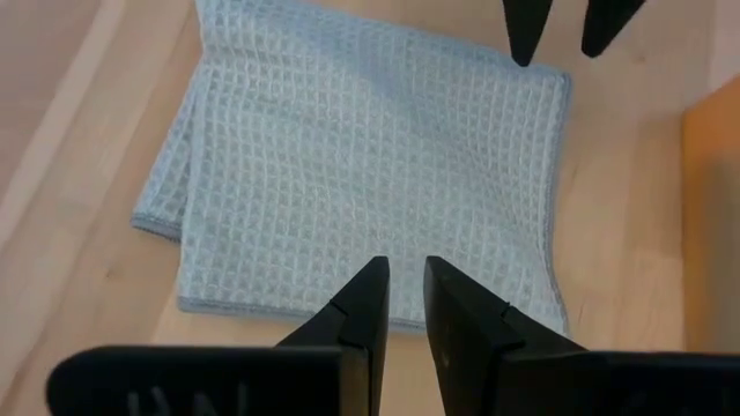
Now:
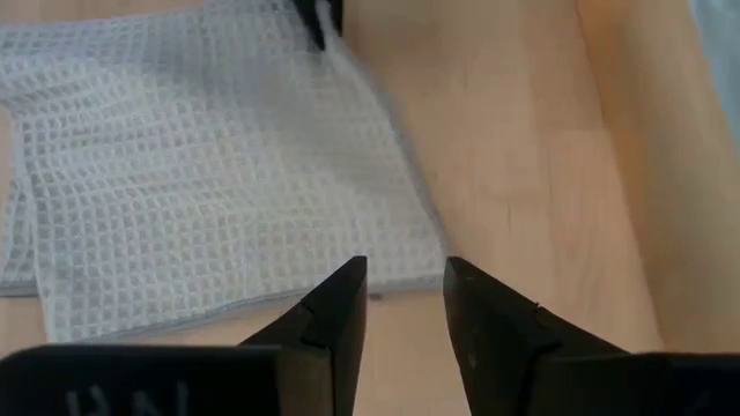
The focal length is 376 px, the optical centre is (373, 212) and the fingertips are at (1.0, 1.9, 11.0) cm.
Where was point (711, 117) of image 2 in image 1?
out of view
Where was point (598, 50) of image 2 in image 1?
[693, 187]
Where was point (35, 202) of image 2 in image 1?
[203, 149]
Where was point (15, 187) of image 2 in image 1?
[181, 125]
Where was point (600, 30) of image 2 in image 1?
[698, 170]
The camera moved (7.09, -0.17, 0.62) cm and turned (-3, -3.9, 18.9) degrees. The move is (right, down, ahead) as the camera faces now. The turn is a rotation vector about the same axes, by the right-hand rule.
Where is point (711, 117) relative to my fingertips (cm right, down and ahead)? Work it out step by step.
Same point in image 1: out of view, so can't triangulate
Estimated depth ≈ 15.2 cm
Right of the camera ≈ 13.9 cm
Down from the camera ≈ -3.9 cm
From the fingertips = (right, down, depth) - fingertips = (13.9, -3.9, 15.2) - (1.0, 1.9, 11.0) = (12.9, -5.8, 4.2) cm
Between the fingers? no
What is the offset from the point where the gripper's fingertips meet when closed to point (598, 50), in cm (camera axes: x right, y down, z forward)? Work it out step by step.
Same point in image 1: (693, 187)
Lens distortion: small
With the camera's turn undone = (693, 187) rotated by (3, 3.9, -18.9) degrees = (713, 51)
Shift in x = 713 - 598 = 115 px
Pixels from centre = 713 - 373 = 340 px
Depth = (focal length · move right - pixels from centre · move ahead) / shift = (376 · 7.09 - 340 · 0.62) / 115 = (2665.84 - 210.8) / 115 = 2455.04 / 115 = 21.3 cm
Right of the camera ≈ 12.9 cm
Down from the camera ≈ -9.4 cm
From the fingertips = (right, down, depth) - fingertips = (12.9, -9.4, 21.3) - (1.0, 1.9, 11.0) = (11.9, -11.3, 10.3) cm
Between the fingers? no
